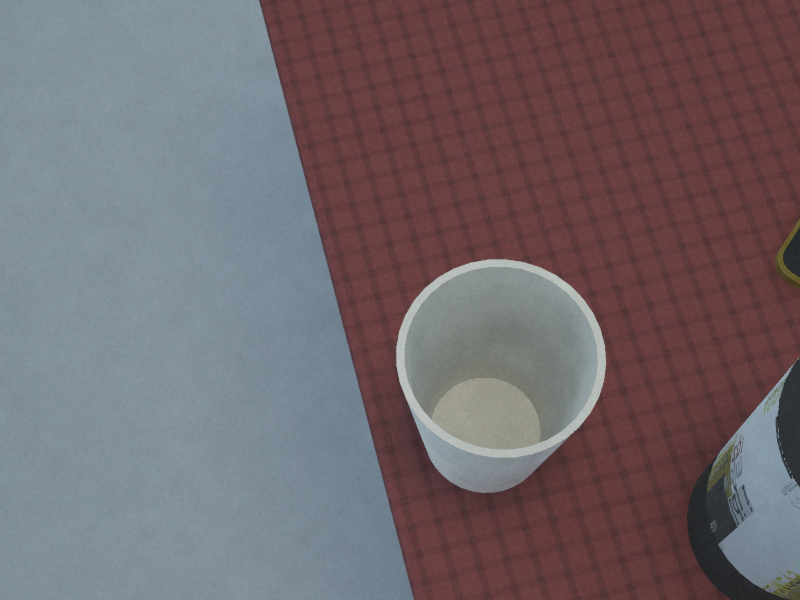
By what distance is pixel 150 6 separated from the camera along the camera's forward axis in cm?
161.1

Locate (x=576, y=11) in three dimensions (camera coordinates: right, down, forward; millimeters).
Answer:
(88, -144, 672)

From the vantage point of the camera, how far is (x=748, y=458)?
475mm

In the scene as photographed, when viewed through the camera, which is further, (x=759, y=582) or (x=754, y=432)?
(x=759, y=582)

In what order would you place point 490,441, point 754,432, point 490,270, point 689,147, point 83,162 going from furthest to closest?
point 83,162 > point 689,147 > point 490,441 > point 490,270 > point 754,432

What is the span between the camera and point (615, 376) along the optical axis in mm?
602

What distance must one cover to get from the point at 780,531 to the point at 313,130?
0.299 metres

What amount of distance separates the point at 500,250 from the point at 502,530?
0.430ft

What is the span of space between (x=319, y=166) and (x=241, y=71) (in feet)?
3.186

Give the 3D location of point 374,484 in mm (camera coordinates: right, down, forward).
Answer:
(-27, 192, 1398)

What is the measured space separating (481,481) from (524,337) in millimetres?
62

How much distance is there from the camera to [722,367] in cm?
60.3

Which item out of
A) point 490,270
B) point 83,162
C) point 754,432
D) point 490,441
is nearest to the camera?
point 754,432

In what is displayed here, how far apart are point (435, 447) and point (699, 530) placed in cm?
12.2

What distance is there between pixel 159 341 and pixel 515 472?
978mm

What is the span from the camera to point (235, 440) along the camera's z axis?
1.415m

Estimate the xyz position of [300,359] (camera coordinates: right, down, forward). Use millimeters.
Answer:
(-107, 64, 1448)

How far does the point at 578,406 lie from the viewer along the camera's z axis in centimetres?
51.1

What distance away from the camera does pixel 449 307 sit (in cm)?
52.7

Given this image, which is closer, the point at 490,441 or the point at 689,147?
the point at 490,441

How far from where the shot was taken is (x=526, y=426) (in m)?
0.589

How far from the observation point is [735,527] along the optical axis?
0.506 m
